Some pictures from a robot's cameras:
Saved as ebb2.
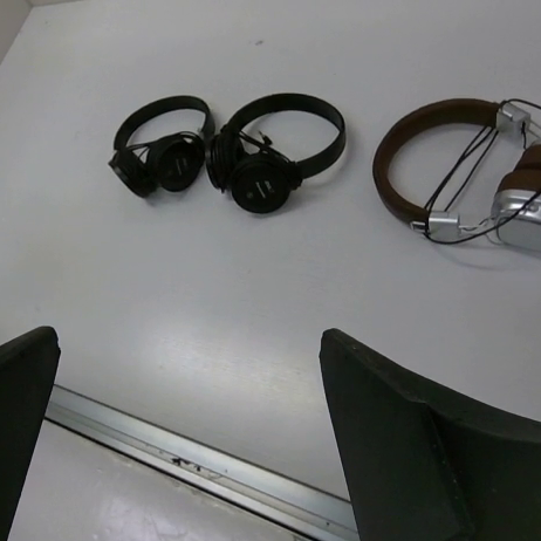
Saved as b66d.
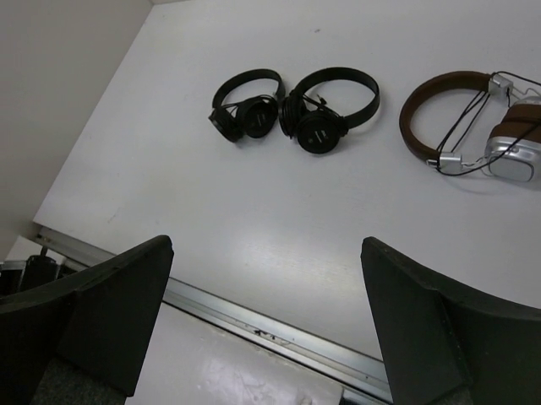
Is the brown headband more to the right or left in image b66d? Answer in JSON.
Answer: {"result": "right"}
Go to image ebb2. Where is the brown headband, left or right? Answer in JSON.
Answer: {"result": "right"}
